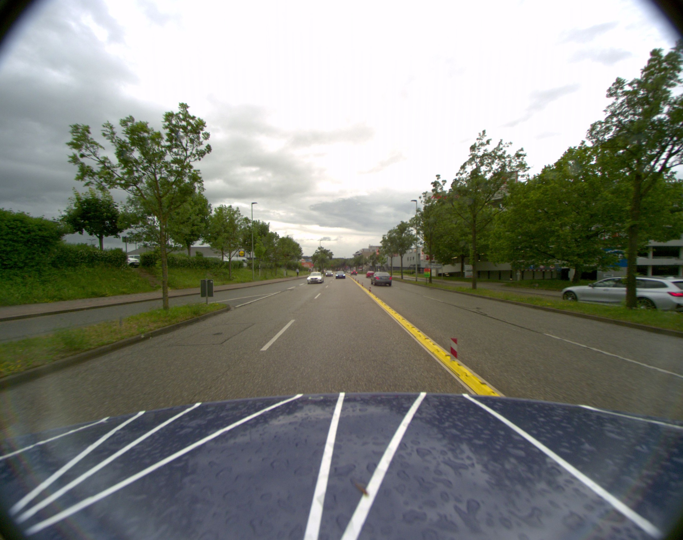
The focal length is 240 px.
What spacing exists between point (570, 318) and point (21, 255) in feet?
75.8

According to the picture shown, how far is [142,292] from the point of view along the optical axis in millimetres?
15319

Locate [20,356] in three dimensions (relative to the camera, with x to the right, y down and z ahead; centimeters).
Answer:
(-582, 151, 434)

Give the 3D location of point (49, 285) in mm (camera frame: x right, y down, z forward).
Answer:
(-14194, 623, 11614)

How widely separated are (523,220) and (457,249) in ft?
37.6

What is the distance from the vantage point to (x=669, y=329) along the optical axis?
6403 mm

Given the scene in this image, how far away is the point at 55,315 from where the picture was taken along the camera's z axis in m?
8.47

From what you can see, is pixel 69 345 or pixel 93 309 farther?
pixel 93 309

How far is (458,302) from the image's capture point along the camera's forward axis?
12.5 meters

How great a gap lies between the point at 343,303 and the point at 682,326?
35.0 feet

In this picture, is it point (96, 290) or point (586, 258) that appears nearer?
point (96, 290)

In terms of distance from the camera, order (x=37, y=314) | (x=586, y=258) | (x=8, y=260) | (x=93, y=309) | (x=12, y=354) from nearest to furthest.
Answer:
(x=12, y=354) → (x=37, y=314) → (x=93, y=309) → (x=8, y=260) → (x=586, y=258)

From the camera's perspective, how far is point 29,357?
4.43 m

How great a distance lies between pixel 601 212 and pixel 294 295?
23.4 metres

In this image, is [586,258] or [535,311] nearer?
[535,311]

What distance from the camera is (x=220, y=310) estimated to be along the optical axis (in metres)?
9.92

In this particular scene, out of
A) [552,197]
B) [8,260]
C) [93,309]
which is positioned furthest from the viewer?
[552,197]

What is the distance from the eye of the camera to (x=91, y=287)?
44.1 ft

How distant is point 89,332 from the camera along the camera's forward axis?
19.9ft

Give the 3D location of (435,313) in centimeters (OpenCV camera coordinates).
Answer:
(355, 158, 917)

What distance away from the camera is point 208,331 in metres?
7.22

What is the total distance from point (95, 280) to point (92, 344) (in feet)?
41.4

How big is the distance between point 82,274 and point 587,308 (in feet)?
81.5
